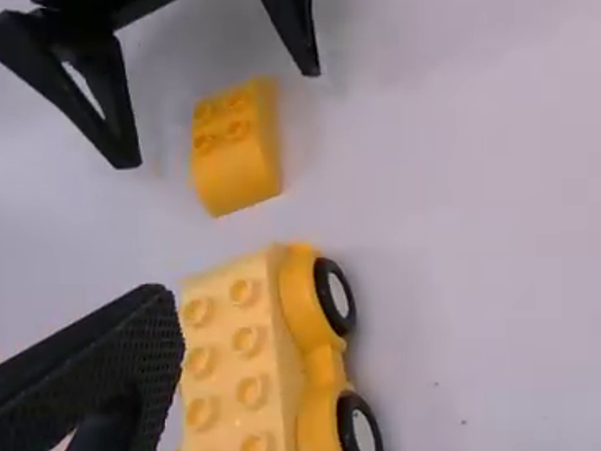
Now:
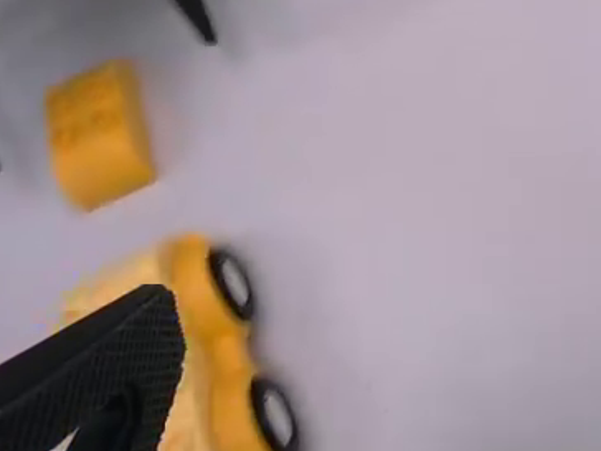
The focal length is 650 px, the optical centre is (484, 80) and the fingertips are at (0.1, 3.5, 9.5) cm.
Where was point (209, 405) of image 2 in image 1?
[296, 413]
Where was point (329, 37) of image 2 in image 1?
[446, 67]
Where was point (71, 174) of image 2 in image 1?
[205, 178]
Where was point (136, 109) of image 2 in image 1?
[270, 124]
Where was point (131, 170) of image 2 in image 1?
[258, 180]
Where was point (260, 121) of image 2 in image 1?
[377, 143]
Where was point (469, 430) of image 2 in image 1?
out of view
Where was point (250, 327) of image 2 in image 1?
[347, 342]
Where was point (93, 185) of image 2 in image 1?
[223, 191]
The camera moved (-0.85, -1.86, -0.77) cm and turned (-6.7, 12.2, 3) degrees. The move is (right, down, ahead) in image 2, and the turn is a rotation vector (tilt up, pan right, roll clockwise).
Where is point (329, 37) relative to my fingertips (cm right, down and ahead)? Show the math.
Same point in image 1: (446, 67)
Lens distortion: small
Corrected for the turn = (446, 67) rotated by (6.7, -12.2, -3) degrees = (299, -6)
Shift in y = -6 - 37 = -43 px
Pixels from centre = -6 - 80 = -86 px
Depth = (focal length * move down - pixels from centre * move ahead) / shift = (650 * (-1.86) - (-86) * (-0.77)) / (-43) = (-1209 - 66.22) / (-43) = -1275.22 / (-43) = 29.7 cm
Right of the camera = (x - centre x) * depth / focal length = (329 - 484) * 29.7 / 650 = -7.1 cm
Down from the camera = (y - centre y) * depth / focal length = (37 - 80) * 29.7 / 650 = -2.0 cm
From the fingertips = (right, down, depth) - fingertips = (-7.1, -2.0, 29.7) - (0.1, 3.5, 9.5) = (-7.2, -5.5, 20.2) cm
Between the fingers? no
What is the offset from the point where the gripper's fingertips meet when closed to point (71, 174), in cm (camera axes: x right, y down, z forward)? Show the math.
Same point in image 1: (205, 178)
Lens distortion: small
Corrected for the turn = (205, 178) rotated by (6.7, -12.2, -3) degrees = (31, 128)
Shift in y = 128 - 174 = -46 px
Pixels from centre = 128 - 80 = 48 px
Depth = (focal length * move down - pixels from centre * move ahead) / shift = (650 * (-1.86) - 48 * (-0.77)) / (-46) = (-1209 - (-36.96)) / (-46) = -1172.04 / (-46) = 25.5 cm
Right of the camera: about -16.4 cm
Down from the camera: about 3.7 cm
From the fingertips = (right, down, depth) - fingertips = (-16.4, 3.7, 25.5) - (0.1, 3.5, 9.5) = (-16.5, 0.2, 16.0) cm
Between the fingers? no
